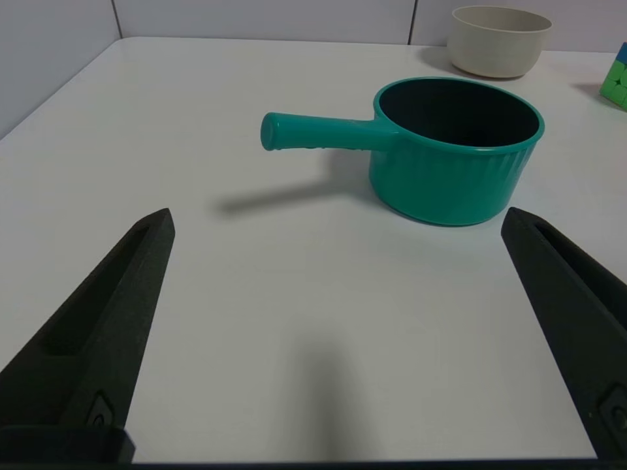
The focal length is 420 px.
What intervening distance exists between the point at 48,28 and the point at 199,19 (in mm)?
214

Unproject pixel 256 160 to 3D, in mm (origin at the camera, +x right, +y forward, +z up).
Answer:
(-48, 354, 63)

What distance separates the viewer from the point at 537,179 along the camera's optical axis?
34.2 cm

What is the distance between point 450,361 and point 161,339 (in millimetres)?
148

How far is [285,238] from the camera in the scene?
280mm

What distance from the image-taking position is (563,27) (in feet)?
1.87

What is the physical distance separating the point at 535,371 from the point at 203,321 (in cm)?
17.0

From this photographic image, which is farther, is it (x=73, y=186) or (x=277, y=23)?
(x=277, y=23)

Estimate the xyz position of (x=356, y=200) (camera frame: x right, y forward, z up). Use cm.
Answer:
(3.1, 31.3, 2.5)

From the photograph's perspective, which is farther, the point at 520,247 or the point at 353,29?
the point at 353,29

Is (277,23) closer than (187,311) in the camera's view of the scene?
No

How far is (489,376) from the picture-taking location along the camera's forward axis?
204 millimetres

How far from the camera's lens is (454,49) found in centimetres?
50.2

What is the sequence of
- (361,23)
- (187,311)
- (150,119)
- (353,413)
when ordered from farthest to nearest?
(361,23) > (150,119) > (187,311) > (353,413)

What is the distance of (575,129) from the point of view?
0.41 metres

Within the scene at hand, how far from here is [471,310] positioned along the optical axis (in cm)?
23.7

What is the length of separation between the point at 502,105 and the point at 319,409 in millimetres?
249

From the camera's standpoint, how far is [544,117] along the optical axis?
1.395 ft

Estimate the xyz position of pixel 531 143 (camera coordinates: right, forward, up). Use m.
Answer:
(0.130, 0.253, 0.054)

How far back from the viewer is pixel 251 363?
8.24 inches

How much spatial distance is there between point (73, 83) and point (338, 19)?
349 mm

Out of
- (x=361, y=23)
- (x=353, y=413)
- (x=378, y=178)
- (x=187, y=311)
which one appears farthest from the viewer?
(x=361, y=23)

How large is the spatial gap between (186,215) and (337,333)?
0.463ft
